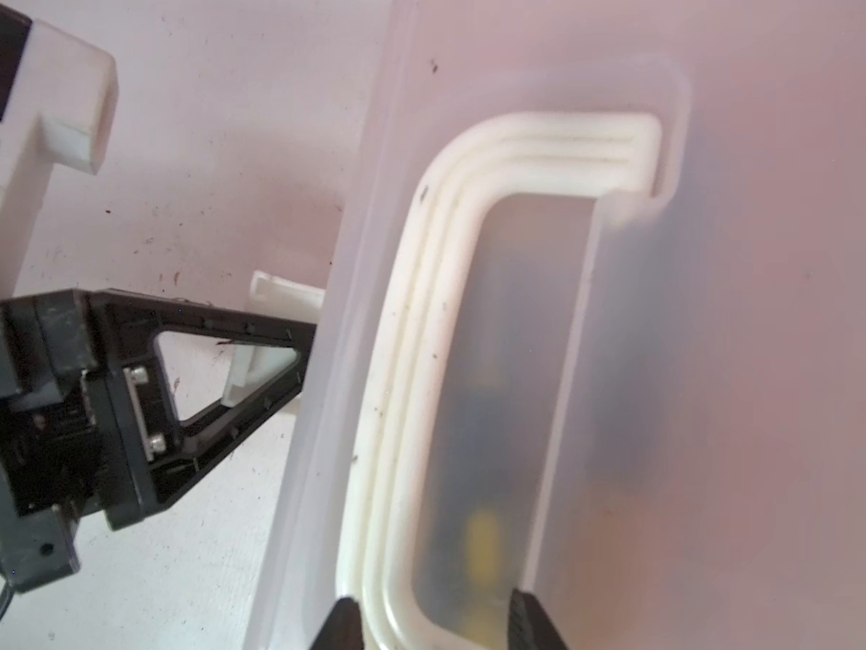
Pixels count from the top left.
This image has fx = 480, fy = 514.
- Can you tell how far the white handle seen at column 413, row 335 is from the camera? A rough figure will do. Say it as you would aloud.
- eleven centimetres
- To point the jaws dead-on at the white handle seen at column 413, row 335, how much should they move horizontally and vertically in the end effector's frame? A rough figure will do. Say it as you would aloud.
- zero centimetres to the left; four centimetres up
